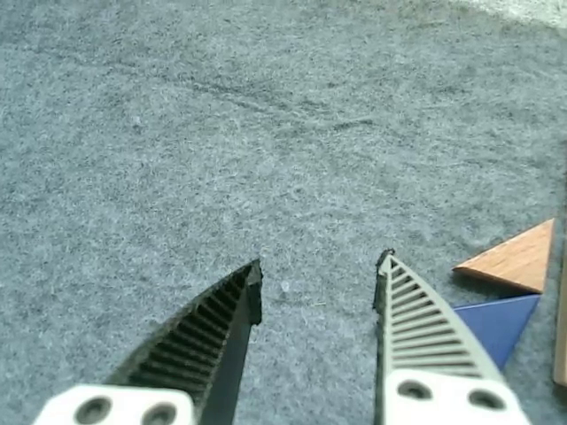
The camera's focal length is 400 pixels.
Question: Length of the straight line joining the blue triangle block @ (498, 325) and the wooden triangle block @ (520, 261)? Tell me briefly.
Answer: 1.1 inches

